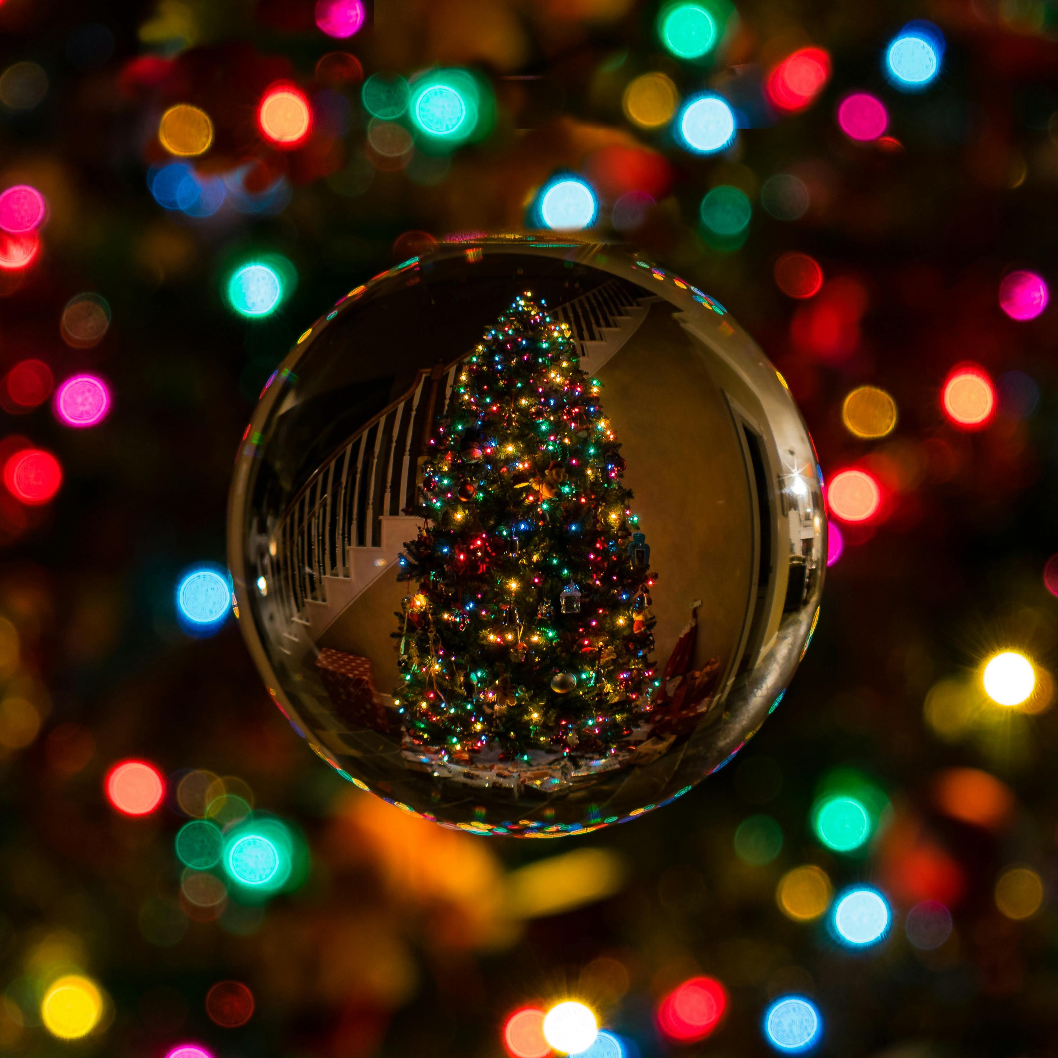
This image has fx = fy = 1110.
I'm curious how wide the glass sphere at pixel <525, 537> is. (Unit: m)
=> approximately 0.08 meters
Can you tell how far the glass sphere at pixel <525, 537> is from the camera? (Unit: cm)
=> approximately 14 centimeters
